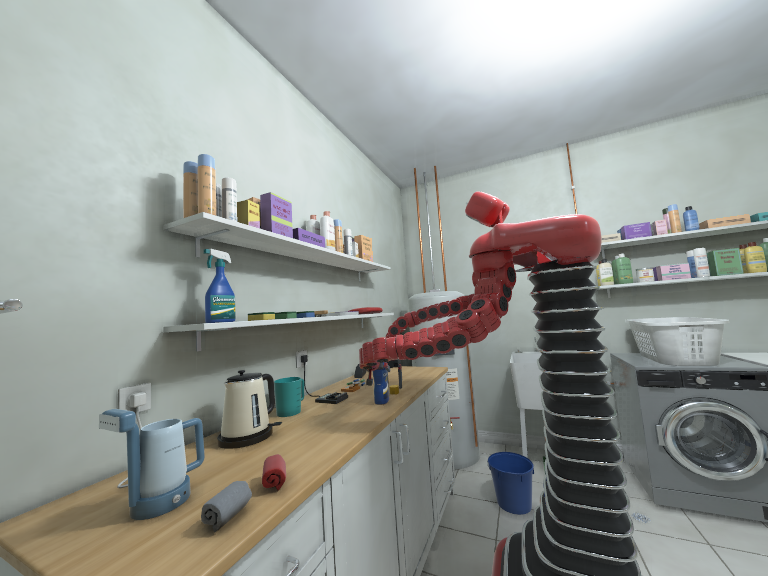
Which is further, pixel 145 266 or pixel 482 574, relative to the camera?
pixel 482 574

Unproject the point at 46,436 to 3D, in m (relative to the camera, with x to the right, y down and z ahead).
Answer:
(-0.854, 0.376, 0.733)

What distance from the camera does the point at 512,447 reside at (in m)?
2.660

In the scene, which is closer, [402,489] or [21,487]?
[21,487]

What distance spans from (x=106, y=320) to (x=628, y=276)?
305.5 cm

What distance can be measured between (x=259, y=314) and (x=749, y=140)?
11.711 ft

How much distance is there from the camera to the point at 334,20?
4.588 ft

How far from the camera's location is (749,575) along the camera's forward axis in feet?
4.322

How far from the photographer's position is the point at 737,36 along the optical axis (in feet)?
5.373

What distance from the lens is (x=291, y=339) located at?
5.055 feet

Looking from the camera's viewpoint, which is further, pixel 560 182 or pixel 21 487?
pixel 560 182

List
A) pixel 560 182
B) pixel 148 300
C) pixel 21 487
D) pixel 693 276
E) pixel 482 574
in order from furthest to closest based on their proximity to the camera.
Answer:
pixel 560 182 → pixel 693 276 → pixel 482 574 → pixel 148 300 → pixel 21 487

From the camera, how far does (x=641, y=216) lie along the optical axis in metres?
2.395

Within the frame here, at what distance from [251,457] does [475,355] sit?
7.868 ft

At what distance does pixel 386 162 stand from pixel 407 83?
93.7 centimetres

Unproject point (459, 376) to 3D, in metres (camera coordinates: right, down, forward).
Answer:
(0.636, 0.745, 2.442)

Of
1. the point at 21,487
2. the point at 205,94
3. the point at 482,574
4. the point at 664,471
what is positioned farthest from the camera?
the point at 664,471

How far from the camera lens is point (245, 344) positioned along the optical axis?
4.211ft

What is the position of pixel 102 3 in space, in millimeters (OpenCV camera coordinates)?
(-905, -915, 932)

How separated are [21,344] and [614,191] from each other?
11.488 ft

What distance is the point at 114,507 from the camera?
685 mm

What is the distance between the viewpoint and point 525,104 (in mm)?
2075

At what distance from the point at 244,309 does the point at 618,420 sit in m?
2.949
